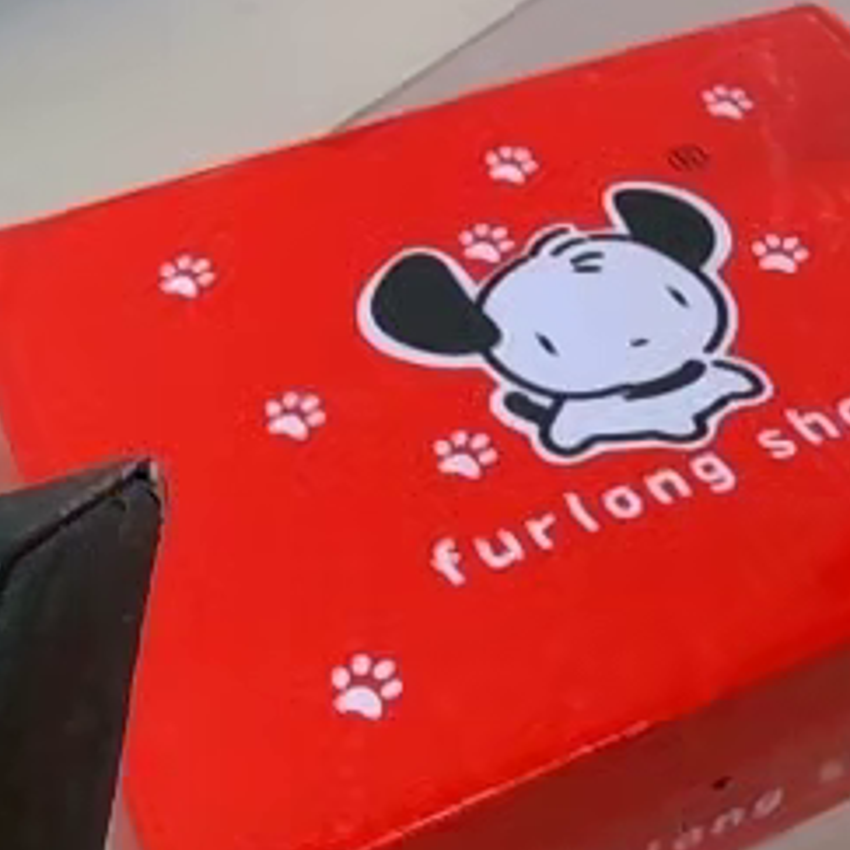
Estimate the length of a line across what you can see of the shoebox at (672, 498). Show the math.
Physical size ≈ 16.3 cm
Opposite edges: (528, 82), (786, 826)
Size in pixels = √((786 − 528)² + (826 − 82)²) = 787 px
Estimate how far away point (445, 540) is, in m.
0.217
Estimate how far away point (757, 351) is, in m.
0.245
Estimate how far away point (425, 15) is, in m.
0.455
